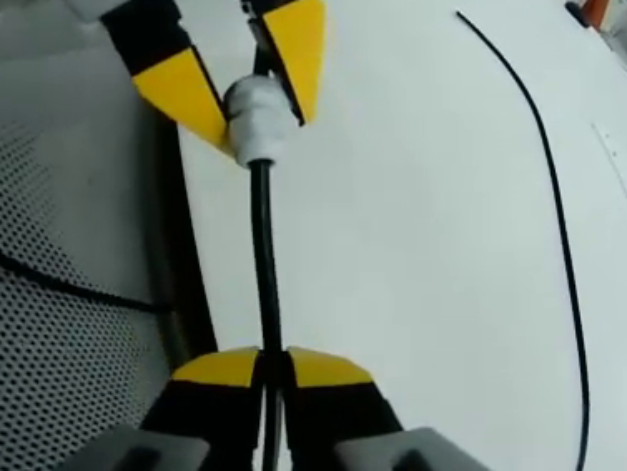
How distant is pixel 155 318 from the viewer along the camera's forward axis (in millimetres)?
180

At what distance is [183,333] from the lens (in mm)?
185

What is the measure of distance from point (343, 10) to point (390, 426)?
0.375 m

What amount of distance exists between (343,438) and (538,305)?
253 millimetres

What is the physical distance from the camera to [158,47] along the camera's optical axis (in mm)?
83

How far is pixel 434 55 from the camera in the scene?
12.84 inches

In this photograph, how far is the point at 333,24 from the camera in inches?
11.97

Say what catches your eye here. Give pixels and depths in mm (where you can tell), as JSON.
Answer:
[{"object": "gland", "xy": [253, 118], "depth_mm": 100}, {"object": "cable", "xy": [263, 243]}]

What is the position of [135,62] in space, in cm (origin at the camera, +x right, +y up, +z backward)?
(-5.1, 4.9, -8.3)

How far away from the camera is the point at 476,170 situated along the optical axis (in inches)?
10.89

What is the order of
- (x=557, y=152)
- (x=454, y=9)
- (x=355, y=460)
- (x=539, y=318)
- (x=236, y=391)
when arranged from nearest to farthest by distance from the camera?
(x=355, y=460) → (x=236, y=391) → (x=539, y=318) → (x=557, y=152) → (x=454, y=9)

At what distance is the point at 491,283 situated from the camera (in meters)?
0.241

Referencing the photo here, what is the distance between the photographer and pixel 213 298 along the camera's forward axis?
190 mm

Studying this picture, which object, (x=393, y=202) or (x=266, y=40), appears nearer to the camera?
(x=266, y=40)

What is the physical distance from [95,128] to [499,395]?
34.5 cm

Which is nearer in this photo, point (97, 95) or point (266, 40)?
point (266, 40)

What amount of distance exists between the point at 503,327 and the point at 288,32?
243 mm

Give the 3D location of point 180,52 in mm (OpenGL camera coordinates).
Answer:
(-38, 52, -86)
